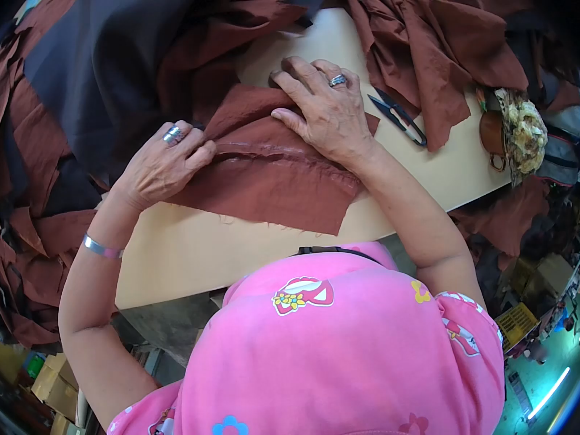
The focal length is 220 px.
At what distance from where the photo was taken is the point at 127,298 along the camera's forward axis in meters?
0.33

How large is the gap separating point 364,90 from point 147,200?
0.28 metres

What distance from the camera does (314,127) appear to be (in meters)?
0.21

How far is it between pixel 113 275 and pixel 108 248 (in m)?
0.04

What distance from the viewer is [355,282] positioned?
0.647ft

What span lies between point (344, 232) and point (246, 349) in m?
0.20

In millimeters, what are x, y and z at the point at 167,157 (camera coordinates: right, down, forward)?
(-118, -60, 186)

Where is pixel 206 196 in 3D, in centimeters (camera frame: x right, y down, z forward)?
(-10.5, -2.7, 26.4)

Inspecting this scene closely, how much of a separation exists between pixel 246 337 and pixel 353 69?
304mm

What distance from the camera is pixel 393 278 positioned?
0.654ft

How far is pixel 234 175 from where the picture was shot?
0.25 meters

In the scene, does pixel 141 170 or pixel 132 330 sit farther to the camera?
pixel 132 330

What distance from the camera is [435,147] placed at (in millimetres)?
240

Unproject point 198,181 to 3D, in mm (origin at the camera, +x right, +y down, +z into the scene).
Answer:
(-111, -44, 253)

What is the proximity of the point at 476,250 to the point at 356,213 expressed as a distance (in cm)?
52.5

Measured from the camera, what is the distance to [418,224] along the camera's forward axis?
22.7cm

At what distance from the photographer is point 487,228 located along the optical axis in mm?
425

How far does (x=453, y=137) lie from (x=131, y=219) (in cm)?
44.3

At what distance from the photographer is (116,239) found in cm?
18.8
